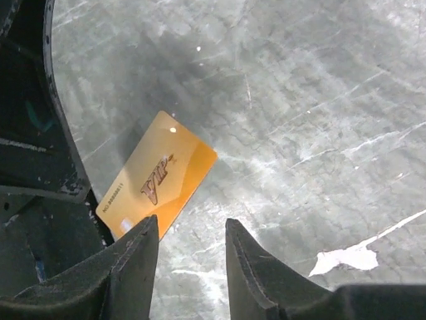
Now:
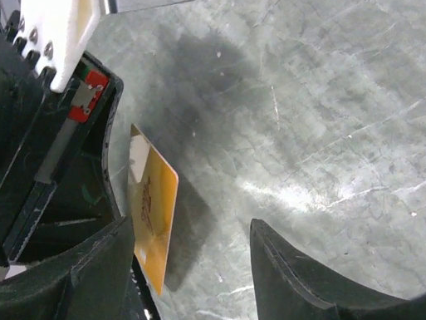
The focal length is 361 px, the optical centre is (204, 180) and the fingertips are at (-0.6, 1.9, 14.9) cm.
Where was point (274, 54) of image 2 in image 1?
[247, 49]
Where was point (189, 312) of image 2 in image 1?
[164, 273]
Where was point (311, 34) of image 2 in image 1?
[278, 35]
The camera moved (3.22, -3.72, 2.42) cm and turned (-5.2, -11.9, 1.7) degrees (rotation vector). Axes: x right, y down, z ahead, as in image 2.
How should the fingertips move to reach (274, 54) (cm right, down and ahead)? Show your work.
Match in image 1: (247, 49)
Lens distortion: small
Corrected for the turn = (247, 49) rotated by (5.2, 11.9, -1.7) degrees = (325, 0)
Shift in y = 0 - 54 = -54 px
Pixels from centre = 0 - 180 = -180 px
Depth = (focal length × move down - pixels from centre × move ahead) / shift = (361 × (-3.72) - (-180) × 2.42) / (-54) = (-1342.92 - (-435.6)) / (-54) = -907.32 / (-54) = 16.8 cm
Right of the camera = (x - centre x) × depth / focal length = (274 - 204) × 16.8 / 361 = 3.3 cm
Down from the camera = (y - centre y) × depth / focal length = (54 - 180) × 16.8 / 361 = -5.9 cm
From the fingertips = (right, down, depth) - fingertips = (3.3, -5.9, 16.8) - (-0.6, 1.9, 14.9) = (3.9, -7.8, 1.9) cm
Is that point where the fingertips would close? no
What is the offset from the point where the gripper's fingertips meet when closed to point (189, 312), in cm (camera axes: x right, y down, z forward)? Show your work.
Match in image 1: (164, 273)
Lens distortion: small
Corrected for the turn = (164, 273) rotated by (5.2, 11.9, -1.7) degrees = (242, 239)
Shift in y = 239 - 312 = -73 px
Pixels from centre = 239 - 180 = 59 px
Depth = (focal length × move down - pixels from centre × move ahead) / shift = (361 × (-3.72) - 59 × 2.42) / (-73) = (-1342.92 - 142.78) / (-73) = -1485.7 / (-73) = 20.4 cm
Right of the camera = (x - centre x) × depth / focal length = (189 - 204) × 20.4 / 361 = -0.8 cm
Down from the camera = (y - centre y) × depth / focal length = (312 - 180) × 20.4 / 361 = 7.5 cm
From the fingertips = (right, down, depth) - fingertips = (-0.8, 7.5, 20.4) - (-0.6, 1.9, 14.9) = (-0.2, 5.6, 5.5) cm
Is that point where the fingertips would close? no
